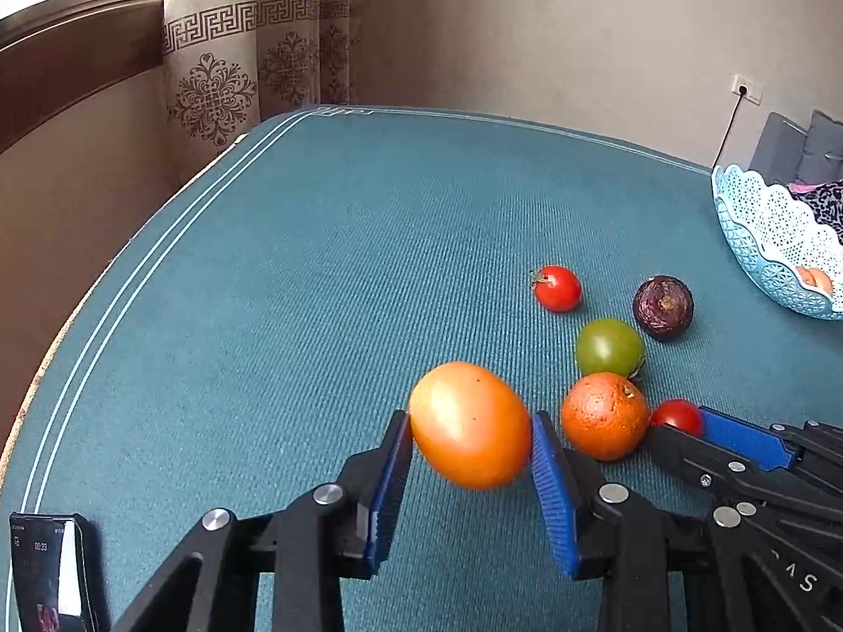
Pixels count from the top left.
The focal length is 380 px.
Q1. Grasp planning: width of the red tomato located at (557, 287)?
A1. 2.5 centimeters.

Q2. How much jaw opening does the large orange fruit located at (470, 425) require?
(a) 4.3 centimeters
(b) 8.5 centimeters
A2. a

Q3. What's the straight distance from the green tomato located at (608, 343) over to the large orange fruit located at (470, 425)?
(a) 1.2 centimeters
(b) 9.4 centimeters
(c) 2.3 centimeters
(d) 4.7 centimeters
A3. b

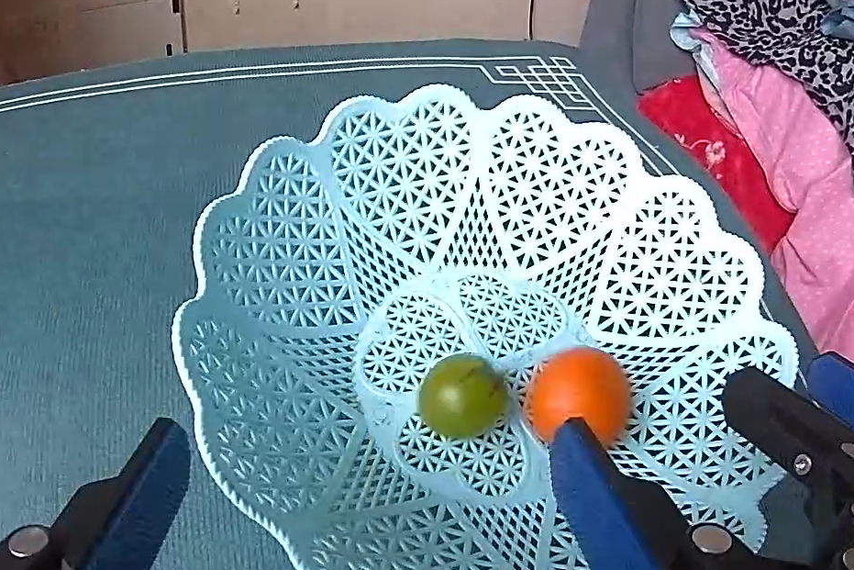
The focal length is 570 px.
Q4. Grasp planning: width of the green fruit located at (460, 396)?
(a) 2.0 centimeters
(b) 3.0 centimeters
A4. b

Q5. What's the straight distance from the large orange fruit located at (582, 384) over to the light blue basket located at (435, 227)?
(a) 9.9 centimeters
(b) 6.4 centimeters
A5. a

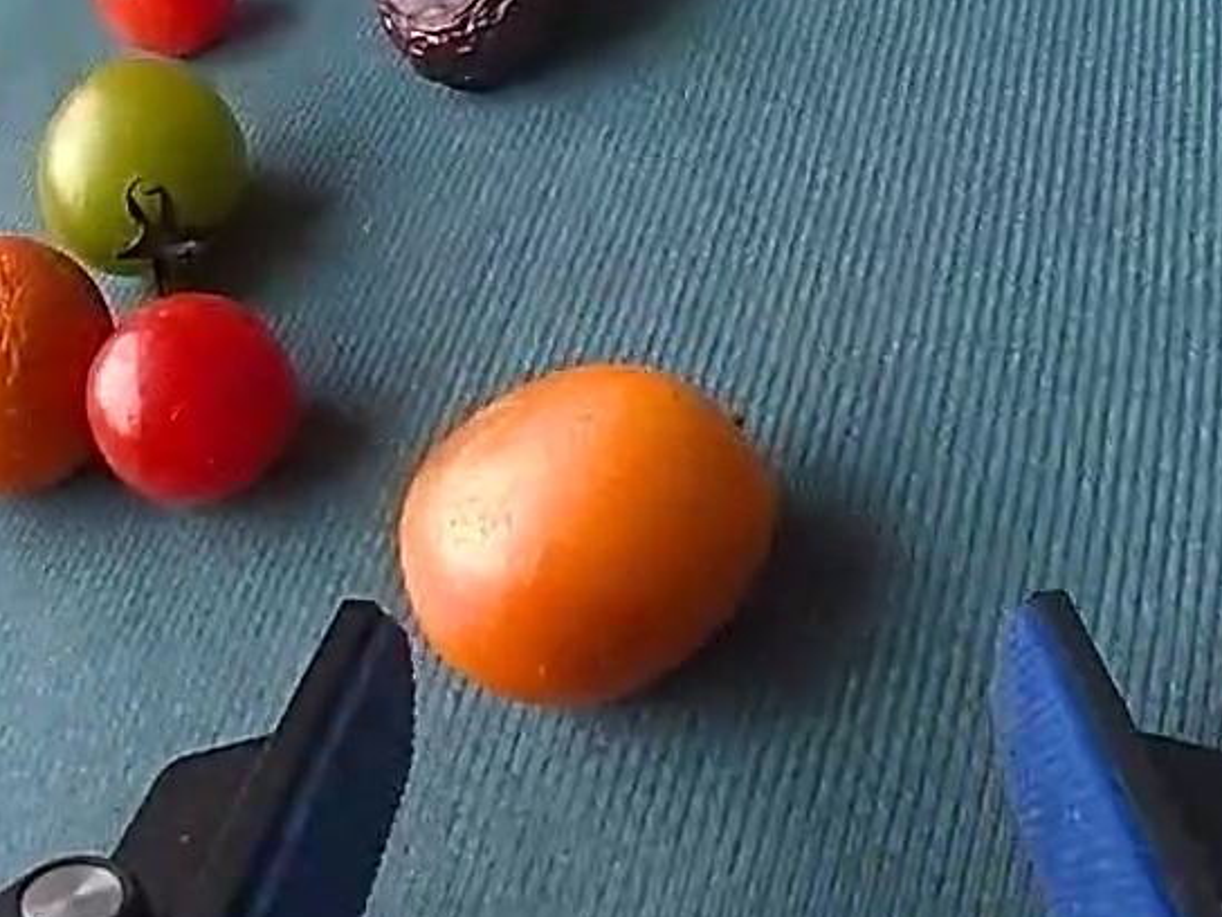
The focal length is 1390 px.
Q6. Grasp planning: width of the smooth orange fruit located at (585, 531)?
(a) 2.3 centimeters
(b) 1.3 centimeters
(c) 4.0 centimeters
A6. c

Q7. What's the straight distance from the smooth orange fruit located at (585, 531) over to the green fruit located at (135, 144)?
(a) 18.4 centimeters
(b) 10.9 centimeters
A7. b

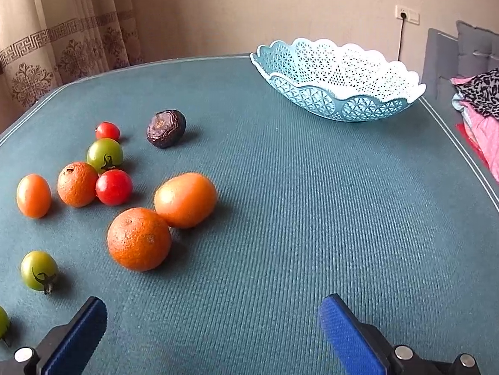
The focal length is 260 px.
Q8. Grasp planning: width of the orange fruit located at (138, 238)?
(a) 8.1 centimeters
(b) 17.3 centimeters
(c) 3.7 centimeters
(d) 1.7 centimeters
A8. c

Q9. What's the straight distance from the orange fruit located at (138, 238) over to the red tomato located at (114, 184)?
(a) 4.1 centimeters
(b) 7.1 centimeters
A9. b

